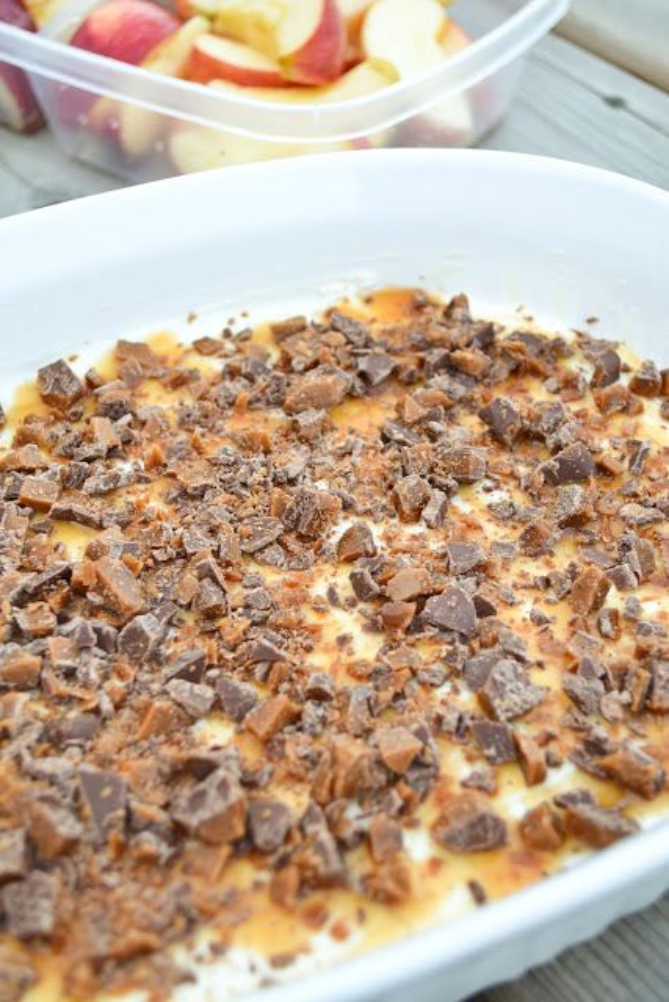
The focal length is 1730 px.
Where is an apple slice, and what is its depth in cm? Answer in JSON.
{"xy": [328, 93], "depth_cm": 55.3}
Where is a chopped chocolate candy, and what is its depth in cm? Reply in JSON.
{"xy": [213, 810], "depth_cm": 38.3}
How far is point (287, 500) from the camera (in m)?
0.45
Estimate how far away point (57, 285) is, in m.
0.49
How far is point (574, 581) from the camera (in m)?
0.43
